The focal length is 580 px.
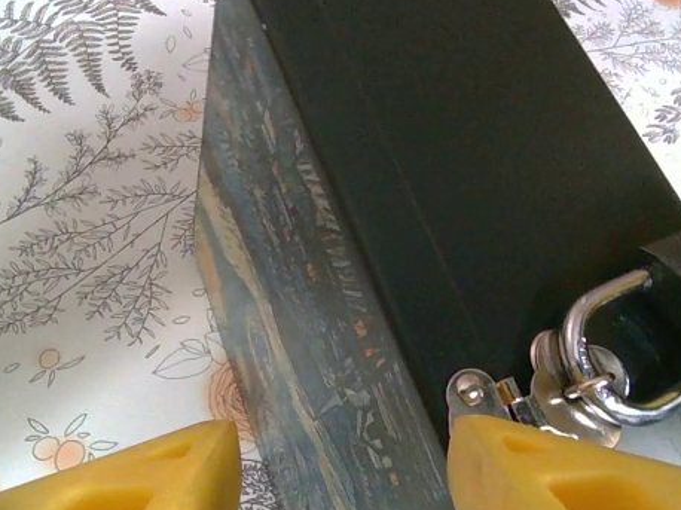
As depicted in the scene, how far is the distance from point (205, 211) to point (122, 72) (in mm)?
138

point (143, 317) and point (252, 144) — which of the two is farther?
point (143, 317)

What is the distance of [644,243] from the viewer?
13.1 centimetres

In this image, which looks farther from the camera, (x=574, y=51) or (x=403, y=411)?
(x=574, y=51)

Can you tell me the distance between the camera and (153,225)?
28.8 cm

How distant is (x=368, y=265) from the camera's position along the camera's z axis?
4.42 inches

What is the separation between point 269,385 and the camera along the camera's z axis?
0.683ft

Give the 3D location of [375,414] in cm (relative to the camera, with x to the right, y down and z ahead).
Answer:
(0.8, 3.4, 12.6)

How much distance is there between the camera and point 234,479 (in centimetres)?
8.9

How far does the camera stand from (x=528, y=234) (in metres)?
0.12

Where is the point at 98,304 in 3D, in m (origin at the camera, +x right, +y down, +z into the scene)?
(-0.110, 0.022, 0.267)

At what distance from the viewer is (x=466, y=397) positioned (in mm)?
102

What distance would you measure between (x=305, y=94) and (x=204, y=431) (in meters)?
0.07

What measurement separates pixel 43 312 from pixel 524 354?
0.22 metres

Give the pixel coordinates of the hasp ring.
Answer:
[605,351]

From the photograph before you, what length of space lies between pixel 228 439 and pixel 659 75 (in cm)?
45.3

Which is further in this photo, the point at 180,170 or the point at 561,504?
the point at 180,170

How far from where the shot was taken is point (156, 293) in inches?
10.84
